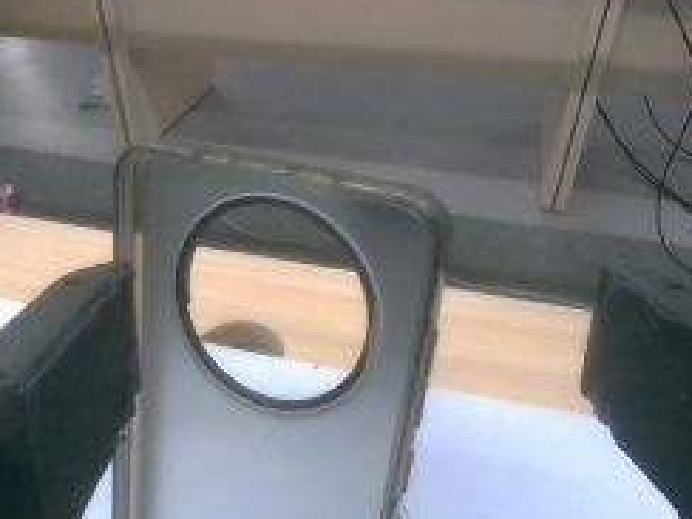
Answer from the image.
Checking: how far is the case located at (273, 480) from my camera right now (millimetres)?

158 millimetres

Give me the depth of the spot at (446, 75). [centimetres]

148.8 centimetres

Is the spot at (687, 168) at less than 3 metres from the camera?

Yes

